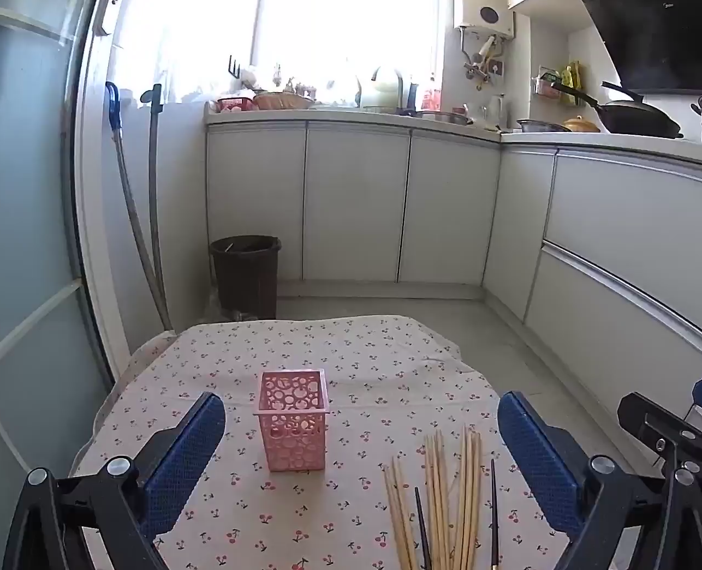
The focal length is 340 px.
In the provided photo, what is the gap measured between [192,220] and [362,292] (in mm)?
757

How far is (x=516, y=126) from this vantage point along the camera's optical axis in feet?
4.970

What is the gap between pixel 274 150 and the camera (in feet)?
3.919

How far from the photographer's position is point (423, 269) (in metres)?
1.430

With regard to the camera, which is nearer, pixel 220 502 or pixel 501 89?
pixel 220 502

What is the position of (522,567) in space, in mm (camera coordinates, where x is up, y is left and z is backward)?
(-280, -169, -212)

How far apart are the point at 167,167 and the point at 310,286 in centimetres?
76.6

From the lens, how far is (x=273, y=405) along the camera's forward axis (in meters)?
0.374

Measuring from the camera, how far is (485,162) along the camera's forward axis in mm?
1265

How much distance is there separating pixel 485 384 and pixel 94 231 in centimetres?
68.5

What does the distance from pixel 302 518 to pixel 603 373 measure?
0.830 meters

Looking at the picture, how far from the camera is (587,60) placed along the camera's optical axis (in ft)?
3.661

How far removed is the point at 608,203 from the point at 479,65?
4.346ft

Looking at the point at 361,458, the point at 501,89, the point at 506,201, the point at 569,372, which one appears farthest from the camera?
the point at 501,89

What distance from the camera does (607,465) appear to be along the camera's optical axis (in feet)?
0.187

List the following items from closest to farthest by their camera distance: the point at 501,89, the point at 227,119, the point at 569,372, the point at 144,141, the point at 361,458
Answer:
the point at 361,458, the point at 144,141, the point at 569,372, the point at 227,119, the point at 501,89

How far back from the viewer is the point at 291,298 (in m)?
1.428

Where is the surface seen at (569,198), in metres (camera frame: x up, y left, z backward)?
(0.275, -0.662, -0.850)

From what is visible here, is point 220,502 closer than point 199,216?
Yes

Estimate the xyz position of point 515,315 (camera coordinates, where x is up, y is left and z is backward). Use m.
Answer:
(-0.109, -0.627, -1.174)

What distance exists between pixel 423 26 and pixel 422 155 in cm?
108.1

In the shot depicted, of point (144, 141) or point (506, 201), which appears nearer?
point (144, 141)

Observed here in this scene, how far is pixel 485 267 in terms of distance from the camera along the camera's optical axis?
4.731ft
